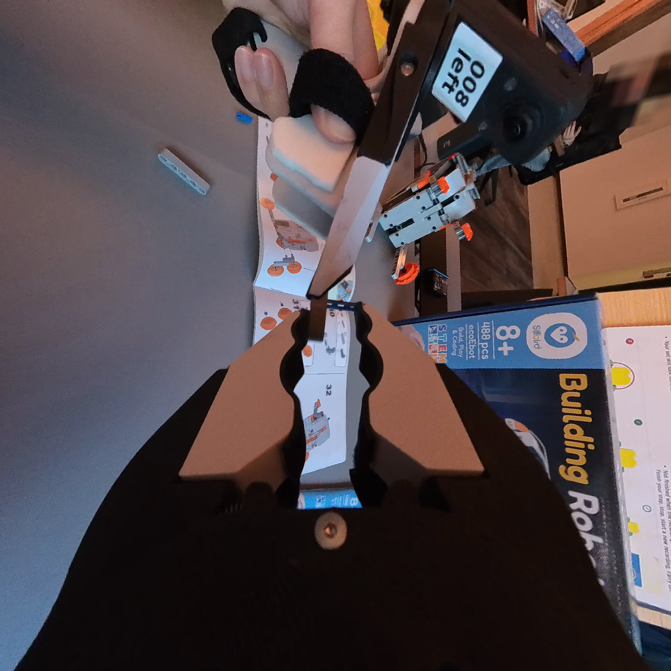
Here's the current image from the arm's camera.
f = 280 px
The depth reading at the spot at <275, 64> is 140 millimeters.
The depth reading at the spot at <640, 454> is 296 millimeters.
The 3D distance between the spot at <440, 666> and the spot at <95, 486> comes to 226 millimeters.
